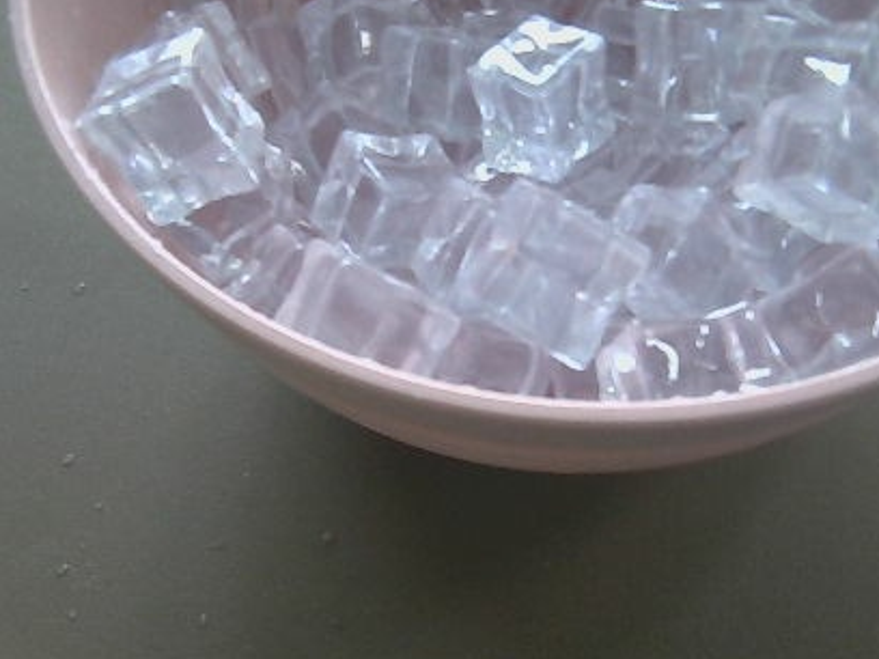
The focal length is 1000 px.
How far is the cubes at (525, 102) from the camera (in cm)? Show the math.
True span ≈ 2.8 cm
Endpoints: (477, 108), (607, 93)
Span in the image = √((607 − 477)² + (108 − 93)²) = 131 px
Distance = focal length × true span / span in the image = 1000 × 2.8 / 131 = 21.4 cm
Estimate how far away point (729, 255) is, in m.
0.187
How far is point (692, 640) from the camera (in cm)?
21.6
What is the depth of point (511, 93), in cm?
19.9
